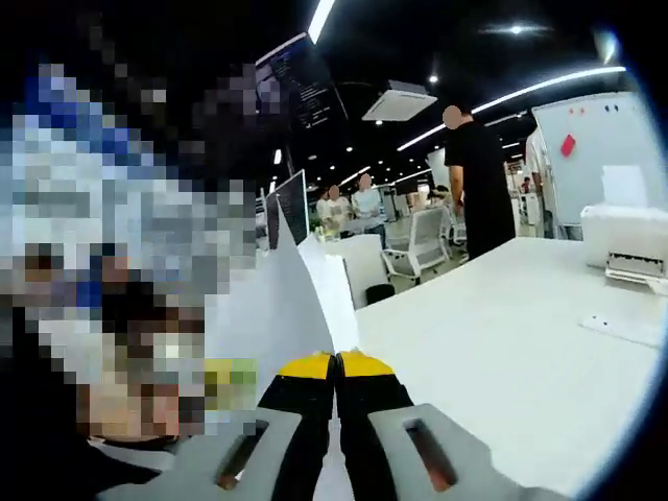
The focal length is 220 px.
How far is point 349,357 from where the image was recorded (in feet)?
0.34

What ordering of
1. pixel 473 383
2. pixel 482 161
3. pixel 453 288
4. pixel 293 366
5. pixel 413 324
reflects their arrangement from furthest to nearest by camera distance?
1. pixel 482 161
2. pixel 453 288
3. pixel 413 324
4. pixel 473 383
5. pixel 293 366

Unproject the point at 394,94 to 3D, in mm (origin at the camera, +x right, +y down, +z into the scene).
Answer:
(768, -2072, 2224)

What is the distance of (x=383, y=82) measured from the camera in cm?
217.5

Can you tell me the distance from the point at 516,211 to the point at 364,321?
160.83 inches

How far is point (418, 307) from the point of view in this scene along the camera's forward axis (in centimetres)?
46.4

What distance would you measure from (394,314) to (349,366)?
0.40m

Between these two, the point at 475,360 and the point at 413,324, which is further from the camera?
the point at 413,324

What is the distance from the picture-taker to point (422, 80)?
86.81 inches

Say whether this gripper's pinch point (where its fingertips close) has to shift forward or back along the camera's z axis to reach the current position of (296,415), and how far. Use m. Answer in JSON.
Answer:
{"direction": "back", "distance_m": 0.072}

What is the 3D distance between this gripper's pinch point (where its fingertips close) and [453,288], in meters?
0.48

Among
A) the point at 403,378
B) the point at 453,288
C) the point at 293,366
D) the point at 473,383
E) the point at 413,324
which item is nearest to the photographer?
the point at 293,366

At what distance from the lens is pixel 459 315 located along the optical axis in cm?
37.1

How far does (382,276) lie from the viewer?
2045 millimetres

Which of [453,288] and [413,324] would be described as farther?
[453,288]

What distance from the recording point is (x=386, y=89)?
2.15m

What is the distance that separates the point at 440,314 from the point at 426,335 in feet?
0.26

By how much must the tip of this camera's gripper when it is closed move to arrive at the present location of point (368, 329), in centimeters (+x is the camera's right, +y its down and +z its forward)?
(5.8, 9.9, 30.0)

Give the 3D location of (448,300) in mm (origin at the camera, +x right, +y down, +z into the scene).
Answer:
(261, 106, 451)

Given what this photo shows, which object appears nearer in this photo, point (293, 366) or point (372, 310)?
point (293, 366)

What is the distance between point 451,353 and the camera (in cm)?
27.7

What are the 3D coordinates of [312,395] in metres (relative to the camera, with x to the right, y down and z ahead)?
(-0.008, 0.053, 0.070)

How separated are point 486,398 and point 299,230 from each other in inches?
23.26

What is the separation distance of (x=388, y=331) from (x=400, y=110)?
335.3 cm

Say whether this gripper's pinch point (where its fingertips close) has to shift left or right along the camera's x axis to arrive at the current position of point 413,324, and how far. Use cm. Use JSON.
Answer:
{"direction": "right", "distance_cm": 14.5}

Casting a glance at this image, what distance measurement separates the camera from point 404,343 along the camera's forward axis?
0.34 m

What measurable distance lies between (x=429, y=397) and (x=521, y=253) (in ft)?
2.22
